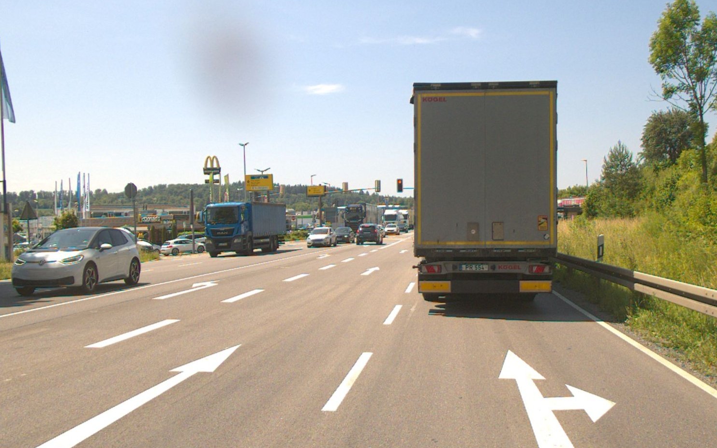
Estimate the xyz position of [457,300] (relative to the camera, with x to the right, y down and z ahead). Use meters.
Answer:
(2.10, 1.55, 16.58)

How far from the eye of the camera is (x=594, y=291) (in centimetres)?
1691

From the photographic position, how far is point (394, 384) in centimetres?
771

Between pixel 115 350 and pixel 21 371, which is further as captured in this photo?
pixel 115 350

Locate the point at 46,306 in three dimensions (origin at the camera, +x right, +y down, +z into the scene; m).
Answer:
(-6.28, 1.59, 15.80)

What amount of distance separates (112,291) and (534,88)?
1177 cm

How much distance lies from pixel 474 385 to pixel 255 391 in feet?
6.95

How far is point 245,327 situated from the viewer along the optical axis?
1228 centimetres

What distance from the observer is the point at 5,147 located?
41.9 metres

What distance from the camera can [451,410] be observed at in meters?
6.61

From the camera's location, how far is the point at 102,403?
6.87 m

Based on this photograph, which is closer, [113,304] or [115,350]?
[115,350]

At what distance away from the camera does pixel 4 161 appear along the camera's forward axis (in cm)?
4178

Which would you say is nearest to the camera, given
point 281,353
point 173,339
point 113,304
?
point 281,353

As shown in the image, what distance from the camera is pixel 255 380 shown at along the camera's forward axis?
7923 mm

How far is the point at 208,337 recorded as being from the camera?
11.1 m

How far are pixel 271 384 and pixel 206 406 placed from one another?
120cm

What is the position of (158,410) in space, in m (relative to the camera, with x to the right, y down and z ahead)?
(-1.71, 1.53, 6.73)

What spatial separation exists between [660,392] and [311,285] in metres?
14.1

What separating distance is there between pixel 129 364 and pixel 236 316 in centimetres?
489

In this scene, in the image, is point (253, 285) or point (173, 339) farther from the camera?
point (253, 285)

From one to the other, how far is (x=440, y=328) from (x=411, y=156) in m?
3.12

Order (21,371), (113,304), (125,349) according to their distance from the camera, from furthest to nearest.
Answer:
(113,304)
(125,349)
(21,371)
